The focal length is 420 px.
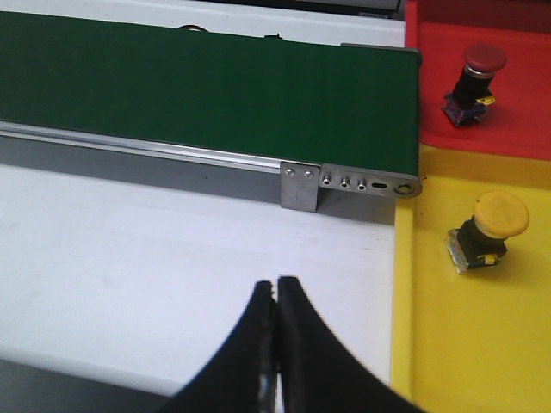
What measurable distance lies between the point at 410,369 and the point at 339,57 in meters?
0.282

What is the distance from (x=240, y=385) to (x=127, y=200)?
0.371 metres

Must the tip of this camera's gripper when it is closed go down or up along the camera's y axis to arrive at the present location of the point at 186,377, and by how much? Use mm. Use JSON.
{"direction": "down", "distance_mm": 104}

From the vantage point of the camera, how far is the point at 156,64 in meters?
0.412

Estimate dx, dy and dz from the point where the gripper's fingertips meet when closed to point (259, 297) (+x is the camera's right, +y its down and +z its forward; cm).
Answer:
(-0.6, -0.8, -1.5)

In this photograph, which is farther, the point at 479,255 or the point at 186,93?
the point at 186,93

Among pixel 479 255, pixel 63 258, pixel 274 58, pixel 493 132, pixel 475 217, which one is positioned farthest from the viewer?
pixel 493 132

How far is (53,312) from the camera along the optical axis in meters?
0.351

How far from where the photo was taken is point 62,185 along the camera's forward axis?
0.424 m

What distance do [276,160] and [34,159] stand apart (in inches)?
10.52

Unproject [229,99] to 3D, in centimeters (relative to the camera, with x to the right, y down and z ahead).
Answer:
(-3.9, -8.8, 38.5)

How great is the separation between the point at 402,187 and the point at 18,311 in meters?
0.330

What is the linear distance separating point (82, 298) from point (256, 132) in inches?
7.96

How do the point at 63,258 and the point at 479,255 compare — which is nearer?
the point at 479,255

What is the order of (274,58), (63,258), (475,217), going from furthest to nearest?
(274,58), (63,258), (475,217)

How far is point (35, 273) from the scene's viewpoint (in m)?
0.371

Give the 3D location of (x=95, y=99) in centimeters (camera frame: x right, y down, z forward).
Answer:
(-16.1, -8.8, 38.8)

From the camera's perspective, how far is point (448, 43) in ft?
1.731

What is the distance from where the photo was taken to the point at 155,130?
36.6cm

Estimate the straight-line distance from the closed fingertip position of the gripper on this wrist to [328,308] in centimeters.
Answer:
24.2

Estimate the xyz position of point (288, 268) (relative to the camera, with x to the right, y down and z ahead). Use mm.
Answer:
(14, 62, 368)

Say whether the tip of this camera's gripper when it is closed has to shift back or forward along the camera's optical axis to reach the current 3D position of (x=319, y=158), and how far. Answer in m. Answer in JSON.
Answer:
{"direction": "forward", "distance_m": 0.229}

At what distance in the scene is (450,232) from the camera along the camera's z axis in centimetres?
36.3

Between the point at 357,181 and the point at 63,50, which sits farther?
the point at 63,50

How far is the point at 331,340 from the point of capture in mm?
82

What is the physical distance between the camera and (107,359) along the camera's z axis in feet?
1.081

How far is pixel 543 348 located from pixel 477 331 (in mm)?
49
